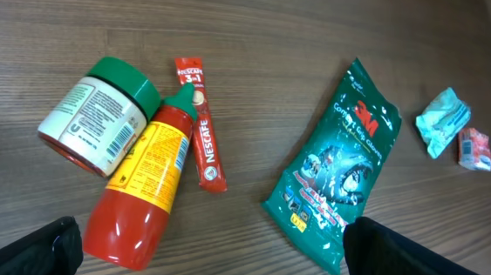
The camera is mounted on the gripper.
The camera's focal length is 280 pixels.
Sweeping the gripper from the image's right edge toward its left edge, which object does it meet first, the pale teal tissue pack or the green lid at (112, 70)? the pale teal tissue pack
After swapping the red sachet at (187, 64) with the green lid, is the green lid on the left or right side of the red sachet at (187, 64), as seen by the camera? right
Loading items starting from the right side of the image, is the red sauce bottle at (127, 221) loaded before or after the pale teal tissue pack? after
In a depth map coloured red for near and blue for far, would the pale teal tissue pack be redder than the red sachet at (187, 64)? no
Using a depth slice that isolates whichever of the pale teal tissue pack and the red sauce bottle at (127, 221) is nearer, would the slice contain the red sauce bottle at (127, 221)? yes
Which border of the frame, left or right, lies furthest from the red sauce bottle at (127, 221)? right
